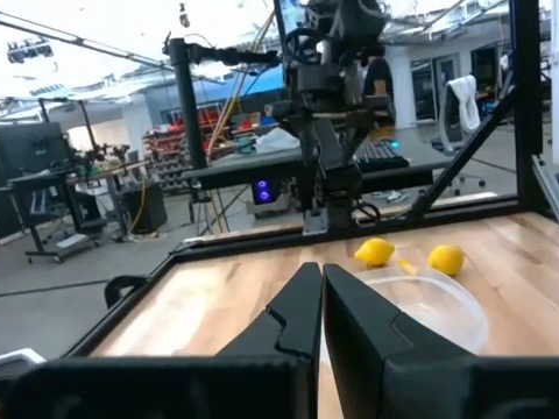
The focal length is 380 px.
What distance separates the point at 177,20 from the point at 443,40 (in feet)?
10.360

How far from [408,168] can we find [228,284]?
633mm

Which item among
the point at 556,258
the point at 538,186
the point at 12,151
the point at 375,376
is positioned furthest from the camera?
the point at 12,151

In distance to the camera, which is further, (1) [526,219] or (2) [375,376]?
(1) [526,219]

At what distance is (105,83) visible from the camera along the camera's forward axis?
475.6 centimetres

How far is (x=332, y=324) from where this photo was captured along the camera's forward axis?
8.6 centimetres

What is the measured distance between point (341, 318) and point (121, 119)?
5.422 meters

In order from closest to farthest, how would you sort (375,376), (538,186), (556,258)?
(375,376) → (556,258) → (538,186)

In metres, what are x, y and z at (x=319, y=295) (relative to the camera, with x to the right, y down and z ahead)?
(0.009, 0.019, 0.082)

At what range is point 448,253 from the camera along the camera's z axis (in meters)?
0.560

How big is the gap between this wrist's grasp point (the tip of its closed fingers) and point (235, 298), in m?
0.541

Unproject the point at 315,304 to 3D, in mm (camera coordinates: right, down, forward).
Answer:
(7, 19, 77)

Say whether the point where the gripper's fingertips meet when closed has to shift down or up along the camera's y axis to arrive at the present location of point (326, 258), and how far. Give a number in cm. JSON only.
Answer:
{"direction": "down", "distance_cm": 7.3}

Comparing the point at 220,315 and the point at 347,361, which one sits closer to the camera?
the point at 347,361

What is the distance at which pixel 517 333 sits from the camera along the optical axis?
0.413 meters

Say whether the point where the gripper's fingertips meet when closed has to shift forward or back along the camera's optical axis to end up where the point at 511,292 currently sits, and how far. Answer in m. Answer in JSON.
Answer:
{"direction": "forward", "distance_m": 0.385}

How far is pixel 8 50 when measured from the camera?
14.463 ft

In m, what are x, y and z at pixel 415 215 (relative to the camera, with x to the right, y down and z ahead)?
(0.287, 0.014, 0.792)

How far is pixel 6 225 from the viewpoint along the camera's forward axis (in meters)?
4.084

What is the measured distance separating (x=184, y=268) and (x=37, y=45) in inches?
195.65

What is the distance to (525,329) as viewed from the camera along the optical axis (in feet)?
1.360

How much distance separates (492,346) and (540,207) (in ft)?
1.573

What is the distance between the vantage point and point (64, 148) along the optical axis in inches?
159.40

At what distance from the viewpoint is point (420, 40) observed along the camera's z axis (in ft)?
14.510

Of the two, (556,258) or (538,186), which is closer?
(556,258)

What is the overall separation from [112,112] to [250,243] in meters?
4.746

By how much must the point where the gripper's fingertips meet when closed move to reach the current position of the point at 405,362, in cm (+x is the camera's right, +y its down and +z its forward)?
(0.6, 0.2, -5.5)
